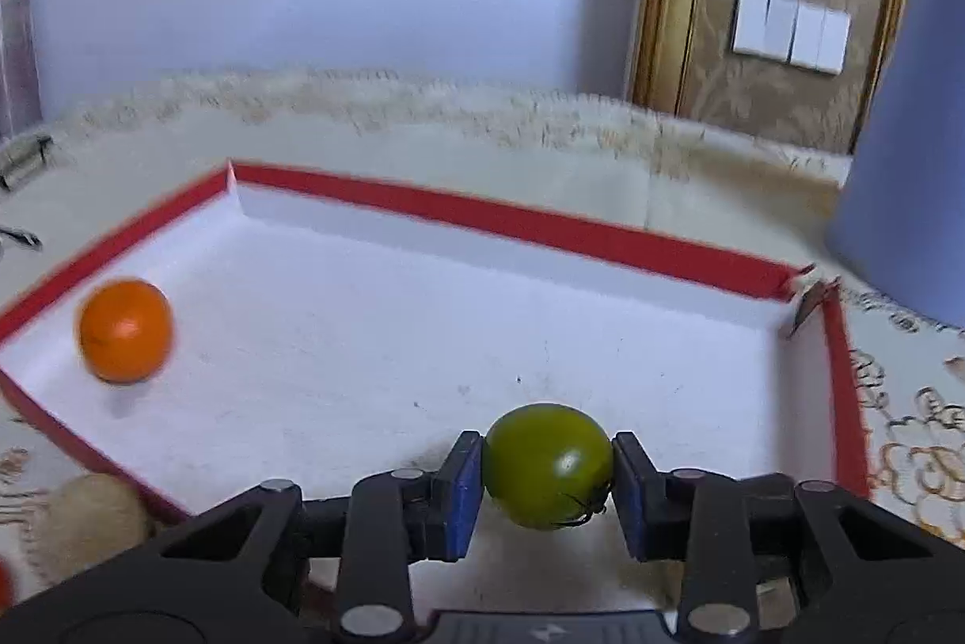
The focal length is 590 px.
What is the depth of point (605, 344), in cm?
24.1
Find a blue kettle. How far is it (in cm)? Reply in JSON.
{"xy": [964, 161], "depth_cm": 25.2}
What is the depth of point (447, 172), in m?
0.385
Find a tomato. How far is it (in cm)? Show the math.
Pixel: (546, 461)
Endpoints: (547, 403), (547, 529)
Size in pixels = 529 - 403 = 126 px
Real size ≈ 3.0 cm
Depth = focal length * real size / size in pixels = 590 * 3.0 / 126 = 14.0 cm
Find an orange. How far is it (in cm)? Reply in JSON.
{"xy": [124, 322], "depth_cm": 17.8}
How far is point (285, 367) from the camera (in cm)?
21.2
